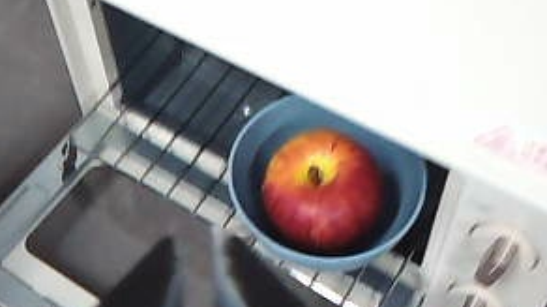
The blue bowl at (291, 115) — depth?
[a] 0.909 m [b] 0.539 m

[b] 0.539 m

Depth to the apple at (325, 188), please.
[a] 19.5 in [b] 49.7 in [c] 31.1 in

[a] 19.5 in

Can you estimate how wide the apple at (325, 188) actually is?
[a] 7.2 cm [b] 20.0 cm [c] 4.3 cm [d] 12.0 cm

[a] 7.2 cm

